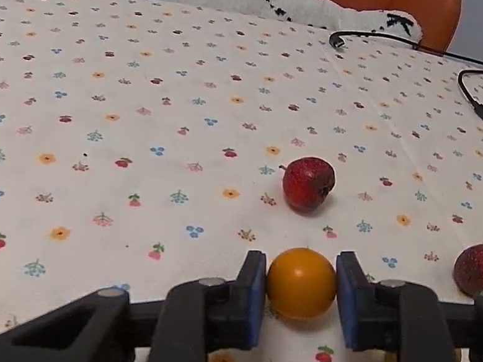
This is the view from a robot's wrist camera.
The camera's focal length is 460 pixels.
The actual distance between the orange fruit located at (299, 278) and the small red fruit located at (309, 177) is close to 7.6 cm.
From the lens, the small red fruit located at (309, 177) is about 20.8 cm away.
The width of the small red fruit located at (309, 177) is 2.5 cm.
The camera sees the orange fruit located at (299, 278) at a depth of 13.8 cm.
